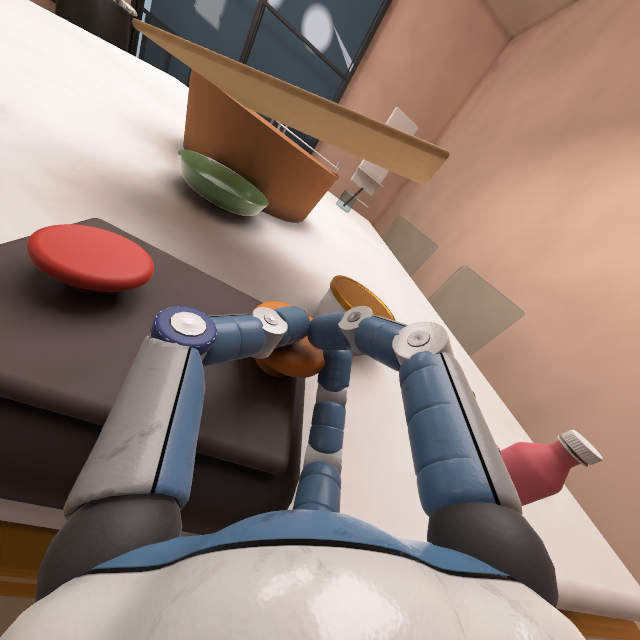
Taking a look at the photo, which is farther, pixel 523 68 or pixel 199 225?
pixel 523 68

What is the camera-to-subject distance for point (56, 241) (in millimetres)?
104

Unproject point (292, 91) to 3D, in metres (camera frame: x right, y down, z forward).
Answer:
(-0.027, -0.225, 0.241)

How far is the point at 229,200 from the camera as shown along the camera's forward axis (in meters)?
0.42

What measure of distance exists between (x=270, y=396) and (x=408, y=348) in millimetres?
85

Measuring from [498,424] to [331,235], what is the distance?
71.1 centimetres

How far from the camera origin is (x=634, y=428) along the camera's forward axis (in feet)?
2.60

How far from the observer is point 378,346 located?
3.58 inches

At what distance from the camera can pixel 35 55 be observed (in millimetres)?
504

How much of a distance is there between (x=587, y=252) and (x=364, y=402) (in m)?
1.52

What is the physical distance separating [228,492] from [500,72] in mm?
4260

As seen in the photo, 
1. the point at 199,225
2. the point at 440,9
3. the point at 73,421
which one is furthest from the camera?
the point at 440,9

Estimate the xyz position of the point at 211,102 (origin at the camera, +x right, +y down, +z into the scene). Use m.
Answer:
(-0.214, -0.429, 0.482)

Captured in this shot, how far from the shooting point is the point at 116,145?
16.34 inches

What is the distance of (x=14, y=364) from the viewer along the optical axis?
8.4cm

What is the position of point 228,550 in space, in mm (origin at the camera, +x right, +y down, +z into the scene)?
(-10, 25, 26)

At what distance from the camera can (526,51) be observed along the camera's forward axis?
7.880 feet

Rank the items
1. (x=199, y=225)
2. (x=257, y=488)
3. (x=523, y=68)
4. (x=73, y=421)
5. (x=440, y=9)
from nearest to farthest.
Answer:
1. (x=73, y=421)
2. (x=257, y=488)
3. (x=199, y=225)
4. (x=523, y=68)
5. (x=440, y=9)

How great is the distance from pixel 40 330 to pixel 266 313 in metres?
0.09

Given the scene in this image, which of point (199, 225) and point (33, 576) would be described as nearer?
point (33, 576)

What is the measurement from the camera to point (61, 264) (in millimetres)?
98

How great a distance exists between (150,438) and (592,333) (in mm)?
1476

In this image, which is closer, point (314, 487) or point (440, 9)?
point (314, 487)
